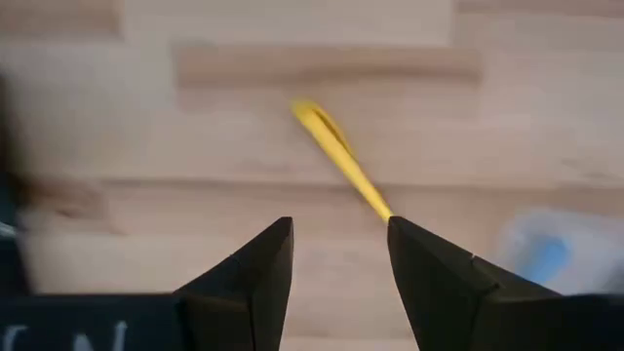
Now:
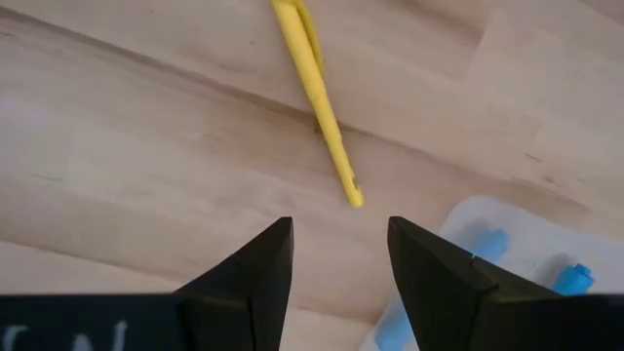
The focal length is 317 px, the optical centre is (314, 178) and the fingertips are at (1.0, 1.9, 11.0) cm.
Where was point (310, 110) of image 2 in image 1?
[347, 180]
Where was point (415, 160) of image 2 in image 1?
[455, 195]
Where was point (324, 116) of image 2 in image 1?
[355, 178]
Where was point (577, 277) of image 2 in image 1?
out of view
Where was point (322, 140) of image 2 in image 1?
[363, 200]
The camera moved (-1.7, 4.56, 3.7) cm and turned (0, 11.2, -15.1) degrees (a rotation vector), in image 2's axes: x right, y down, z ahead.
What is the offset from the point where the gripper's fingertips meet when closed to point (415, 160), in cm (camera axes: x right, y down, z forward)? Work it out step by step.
Same point in image 1: (455, 195)
Lens distortion: small
Without the rotation = (455, 195) rotated by (0, -11.2, 15.1) degrees = (378, 220)
Disparity in y = 220 - 160 = 60 px
Pixels from centre = 220 - 178 = 42 px
Depth = (focal length · move down - pixels from centre · move ahead) / disparity = (317 · 4.56 - 42 · 3.7) / 60 = (1445.52 - 155.4) / 60 = 1290.12 / 60 = 21.5 cm
Right of the camera = (x - centre x) · depth / focal length = (415 - 314) · 21.5 / 317 = 6.9 cm
Down from the camera = (y - centre y) · depth / focal length = (160 - 178) · 21.5 / 317 = -1.2 cm
Offset = (right, down, depth) - fingertips = (6.9, -1.2, 21.5) - (1.0, 1.9, 11.0) = (5.9, -3.1, 10.5) cm
Between the fingers? no
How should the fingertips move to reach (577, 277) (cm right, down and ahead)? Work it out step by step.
Same point in image 1: out of view, so can't triangulate
Estimated depth ≈ 24.0 cm
Right of the camera ≈ 20.2 cm
Down from the camera ≈ 7.6 cm
Offset = (right, down, depth) - fingertips = (20.2, 7.6, 24.0) - (1.0, 1.9, 11.0) = (19.2, 5.7, 13.0) cm
Between the fingers? no
